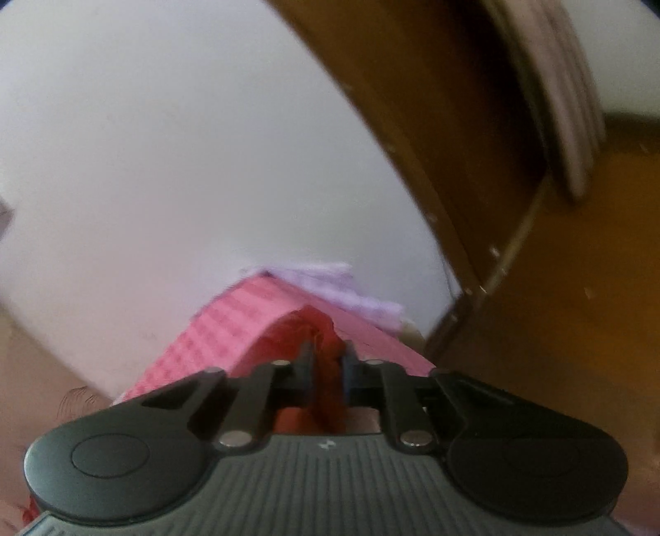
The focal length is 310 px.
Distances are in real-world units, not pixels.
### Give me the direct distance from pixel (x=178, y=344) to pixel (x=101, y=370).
141 mm

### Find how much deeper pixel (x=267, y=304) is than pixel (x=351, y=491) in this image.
259 mm

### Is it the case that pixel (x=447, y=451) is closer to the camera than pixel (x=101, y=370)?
yep

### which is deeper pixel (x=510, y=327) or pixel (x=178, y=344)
pixel (x=510, y=327)

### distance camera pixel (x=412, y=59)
459 mm

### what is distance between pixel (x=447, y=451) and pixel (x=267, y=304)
265 mm

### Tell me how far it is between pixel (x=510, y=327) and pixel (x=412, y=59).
578 mm

